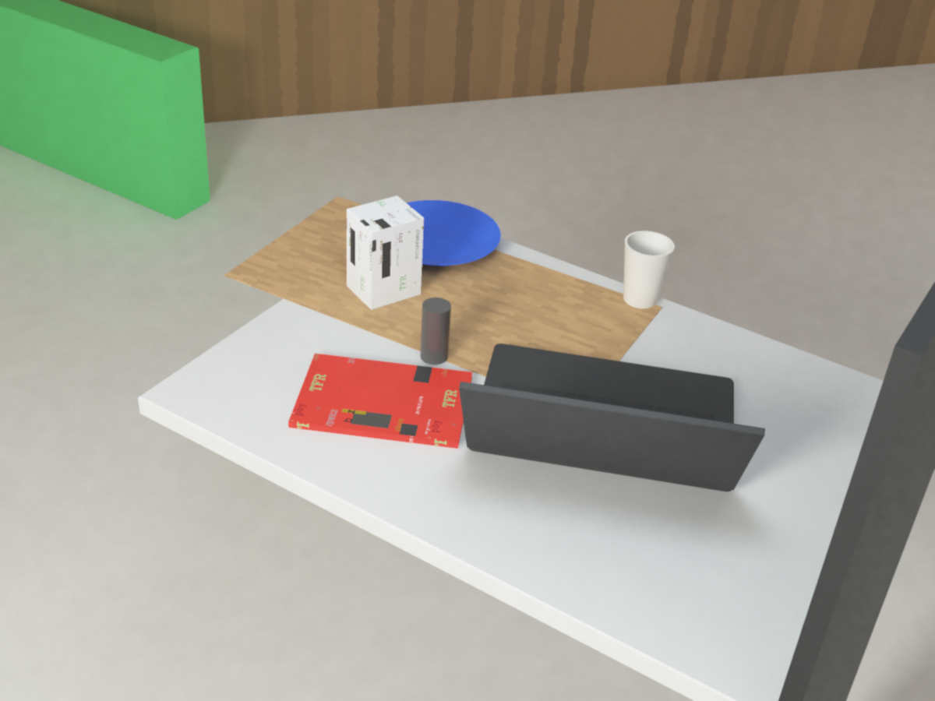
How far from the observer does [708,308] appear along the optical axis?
10.600 ft

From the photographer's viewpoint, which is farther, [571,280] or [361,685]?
[361,685]

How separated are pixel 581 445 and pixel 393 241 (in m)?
0.428

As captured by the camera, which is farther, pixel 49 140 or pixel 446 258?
pixel 49 140

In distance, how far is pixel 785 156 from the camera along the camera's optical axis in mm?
4004

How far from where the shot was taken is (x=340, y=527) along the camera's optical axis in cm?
248.2

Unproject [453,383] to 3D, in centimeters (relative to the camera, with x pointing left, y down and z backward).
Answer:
(1.8, 4.1, -150.1)

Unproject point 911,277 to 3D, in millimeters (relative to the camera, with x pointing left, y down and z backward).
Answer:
(-1261, -207, -3419)

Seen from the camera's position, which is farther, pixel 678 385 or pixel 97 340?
pixel 97 340

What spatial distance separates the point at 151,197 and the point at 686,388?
2.320 meters

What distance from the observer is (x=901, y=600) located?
7.900 ft

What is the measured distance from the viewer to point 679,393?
1.505 meters

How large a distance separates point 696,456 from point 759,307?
2043mm

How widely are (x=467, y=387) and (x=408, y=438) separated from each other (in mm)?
208

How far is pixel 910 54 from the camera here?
4688mm

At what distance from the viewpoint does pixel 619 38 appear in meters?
4.250

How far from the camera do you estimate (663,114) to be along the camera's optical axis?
4213 millimetres
